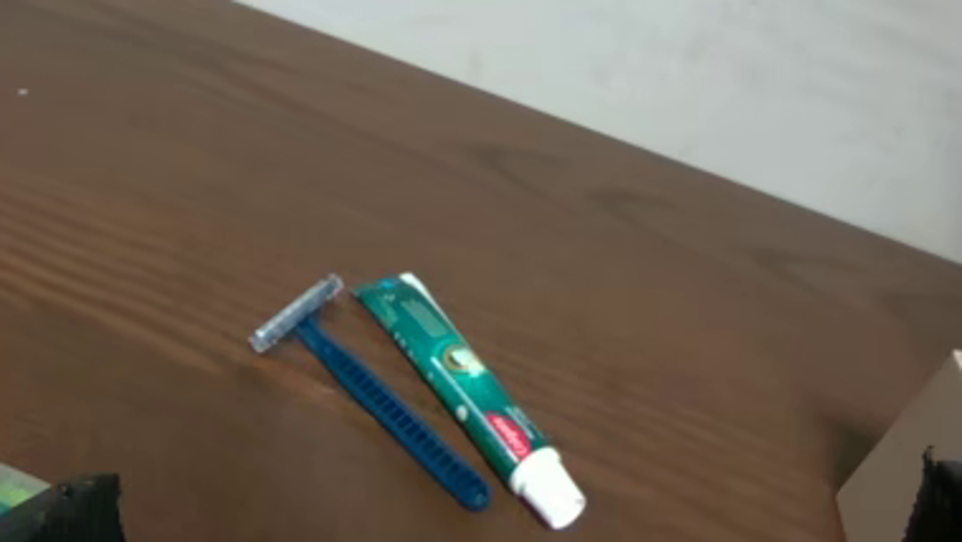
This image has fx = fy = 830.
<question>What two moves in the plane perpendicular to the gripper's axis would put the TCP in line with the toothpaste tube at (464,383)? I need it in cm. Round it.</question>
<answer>2 cm left / 13 cm down.</answer>
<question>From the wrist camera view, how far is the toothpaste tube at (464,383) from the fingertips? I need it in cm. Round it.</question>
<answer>24 cm.</answer>
